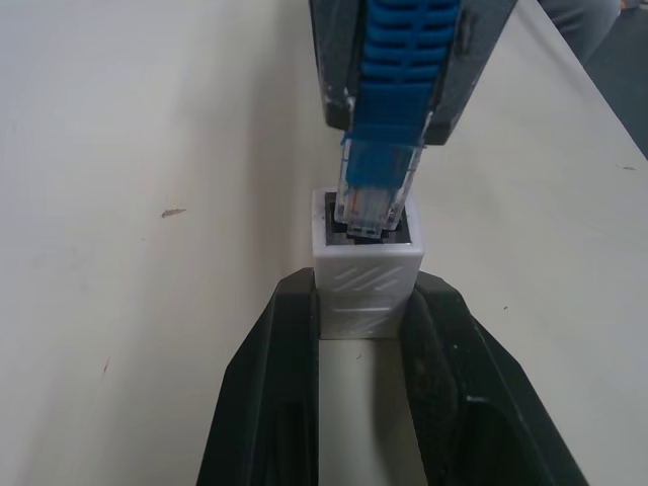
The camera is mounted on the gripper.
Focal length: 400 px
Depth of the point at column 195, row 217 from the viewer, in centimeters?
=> About 12.0 centimeters.
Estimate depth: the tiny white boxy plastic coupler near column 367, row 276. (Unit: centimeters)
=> The depth is 7.8 centimeters.
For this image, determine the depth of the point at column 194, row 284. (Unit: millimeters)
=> I'd estimate 106 millimeters.
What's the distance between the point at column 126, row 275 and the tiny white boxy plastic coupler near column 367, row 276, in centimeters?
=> My estimate is 6.9 centimeters.
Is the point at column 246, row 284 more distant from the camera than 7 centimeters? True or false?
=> True.
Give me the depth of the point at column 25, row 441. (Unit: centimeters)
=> Approximately 8.4 centimeters.
